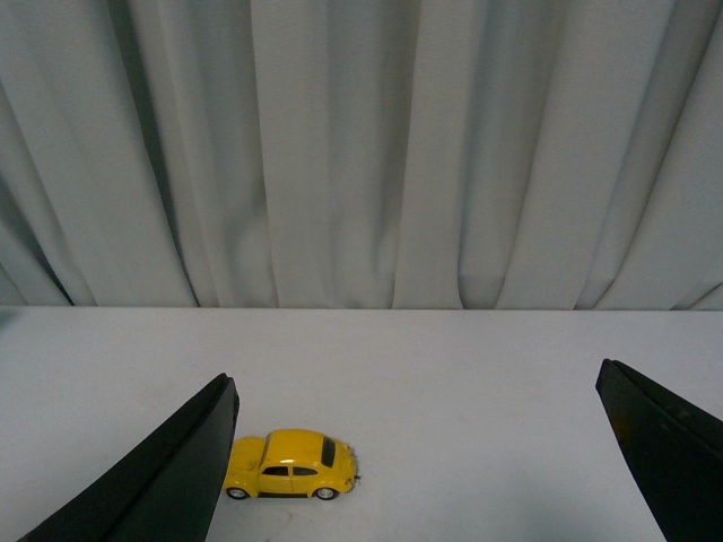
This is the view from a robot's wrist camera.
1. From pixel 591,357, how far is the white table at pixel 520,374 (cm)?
Somewhere around 8.7 centimeters.
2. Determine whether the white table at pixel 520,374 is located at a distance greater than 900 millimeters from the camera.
Nope
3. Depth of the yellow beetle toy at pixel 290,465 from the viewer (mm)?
Somewhere near 334 millimeters.
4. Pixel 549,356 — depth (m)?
That's 0.483 meters.
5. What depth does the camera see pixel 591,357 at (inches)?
Pixel 591,357 sits about 18.9 inches away.
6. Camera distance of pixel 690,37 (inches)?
Roughly 14.7 inches.
